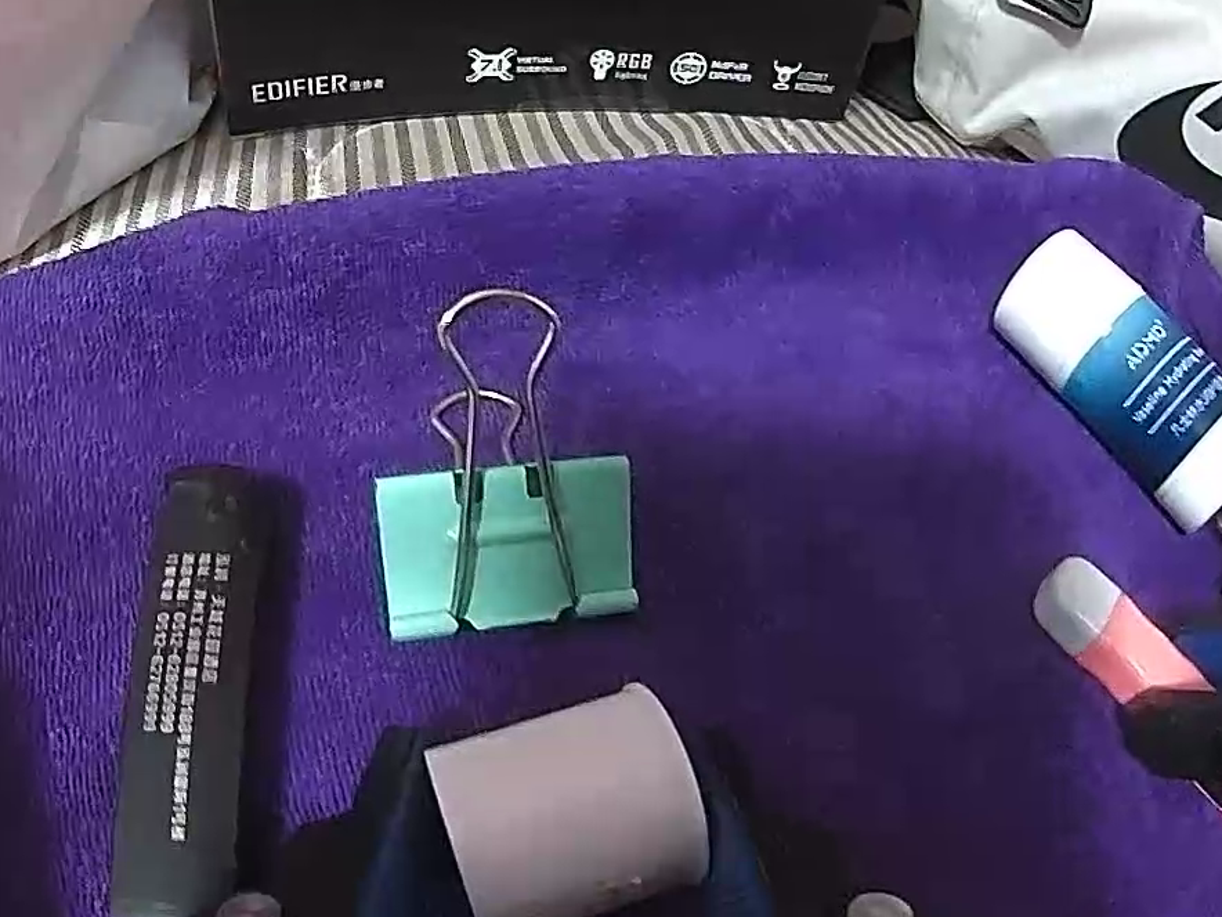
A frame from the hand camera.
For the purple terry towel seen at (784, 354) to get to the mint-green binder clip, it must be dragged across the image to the left.
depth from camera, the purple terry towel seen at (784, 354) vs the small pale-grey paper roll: farther
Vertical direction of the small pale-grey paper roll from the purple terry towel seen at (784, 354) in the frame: down
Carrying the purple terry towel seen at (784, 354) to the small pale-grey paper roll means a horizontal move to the left in the frame.
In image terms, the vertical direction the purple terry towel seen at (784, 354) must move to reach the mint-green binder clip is down.
